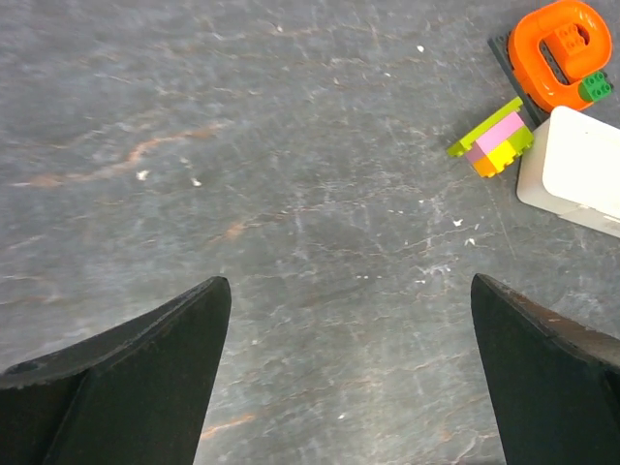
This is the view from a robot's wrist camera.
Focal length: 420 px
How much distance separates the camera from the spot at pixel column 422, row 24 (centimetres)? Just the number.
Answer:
46.9
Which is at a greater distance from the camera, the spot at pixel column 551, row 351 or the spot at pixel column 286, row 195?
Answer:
spot at pixel column 286, row 195
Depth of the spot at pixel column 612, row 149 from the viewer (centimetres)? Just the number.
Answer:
43.8
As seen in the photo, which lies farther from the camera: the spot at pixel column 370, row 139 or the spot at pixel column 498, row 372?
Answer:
spot at pixel column 370, row 139
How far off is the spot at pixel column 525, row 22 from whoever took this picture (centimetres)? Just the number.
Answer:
45.7
